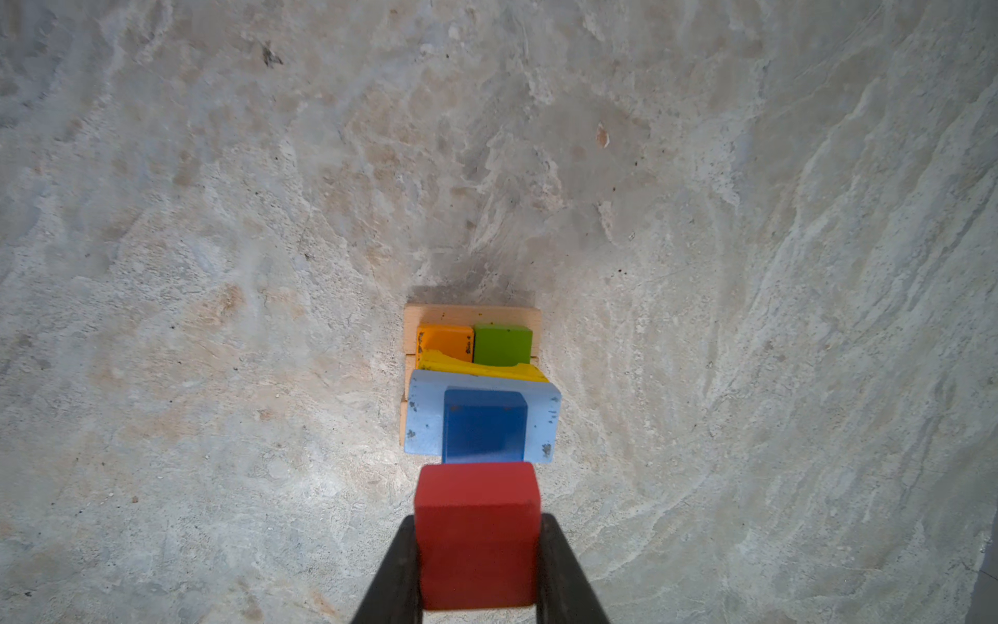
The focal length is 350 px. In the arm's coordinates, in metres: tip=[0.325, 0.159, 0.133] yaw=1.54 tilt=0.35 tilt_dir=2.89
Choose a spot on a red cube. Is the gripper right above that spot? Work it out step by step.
Red cube: pixel (478, 532)
Where the gripper would land: (476, 537)
Gap right in the picture ~ 0.000 m
Gap up in the picture ~ 0.010 m
Picture right, in the arm's axes = (cos(yaw), sin(yaw)) = (cos(1.54), sin(1.54)) = (0.031, 1.000)
Picture up, in the arm's axes = (-sin(yaw), cos(yaw)) = (-1.000, 0.031)
Move = gap right * picture right + gap up * picture up = 0.000 * (0.031, 1.000) + 0.010 * (-1.000, 0.031) = (-0.010, 0.000) m
Target = tip + move = (0.325, 0.159) + (-0.010, 0.000) = (0.315, 0.159) m
Distance to move = sqrt((-0.010)**2 + 0.000**2) = 0.010 m
Lined up (within 0.02 m)? 0.010 < 0.02, so yes
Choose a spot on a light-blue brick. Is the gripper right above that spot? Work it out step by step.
Light-blue brick: pixel (427, 416)
Where the gripper would land: (476, 537)
Gap right in the picture ~ -0.016 m
Gap up in the picture ~ 0.017 m
Picture right, in the arm's axes = (cos(yaw), sin(yaw)) = (cos(1.54), sin(1.54)) = (0.031, 1.000)
Picture up, in the arm's axes = (-sin(yaw), cos(yaw)) = (-1.000, 0.031)
Move = gap right * picture right + gap up * picture up = -0.016 * (0.031, 1.000) + 0.017 * (-1.000, 0.031) = (-0.017, -0.015) m
Target = tip + move = (0.325, 0.159) + (-0.017, -0.015) = (0.308, 0.144) m
Distance to move = sqrt((-0.017)**2 + (-0.015)**2) = 0.023 m
Lined up (within 0.02 m)? 0.023 >= 0.02, so no
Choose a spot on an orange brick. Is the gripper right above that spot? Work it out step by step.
Orange brick: pixel (443, 340)
Where the gripper would land: (476, 537)
Gap right in the picture ~ -0.010 m
Gap up in the picture ~ 0.037 m
Picture right, in the arm's axes = (cos(yaw), sin(yaw)) = (cos(1.54), sin(1.54)) = (0.031, 1.000)
Picture up, in the arm's axes = (-sin(yaw), cos(yaw)) = (-1.000, 0.031)
Move = gap right * picture right + gap up * picture up = -0.010 * (0.031, 1.000) + 0.037 * (-1.000, 0.031) = (-0.037, -0.009) m
Target = tip + move = (0.325, 0.159) + (-0.037, -0.009) = (0.288, 0.150) m
Distance to move = sqrt((-0.037)**2 + (-0.009)**2) = 0.038 m
Lined up (within 0.02 m)? 0.038 >= 0.02, so no
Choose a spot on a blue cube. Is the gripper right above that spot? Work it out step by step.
Blue cube: pixel (484, 426)
Where the gripper would land: (476, 537)
Gap right in the picture ~ 0.004 m
Gap up in the picture ~ 0.018 m
Picture right, in the arm's axes = (cos(yaw), sin(yaw)) = (cos(1.54), sin(1.54)) = (0.031, 1.000)
Picture up, in the arm's axes = (-sin(yaw), cos(yaw)) = (-1.000, 0.031)
Move = gap right * picture right + gap up * picture up = 0.004 * (0.031, 1.000) + 0.018 * (-1.000, 0.031) = (-0.018, 0.005) m
Target = tip + move = (0.325, 0.159) + (-0.018, 0.005) = (0.307, 0.164) m
Distance to move = sqrt((-0.018)**2 + 0.005**2) = 0.019 m
Lined up (within 0.02 m)? 0.019 < 0.02, so yes
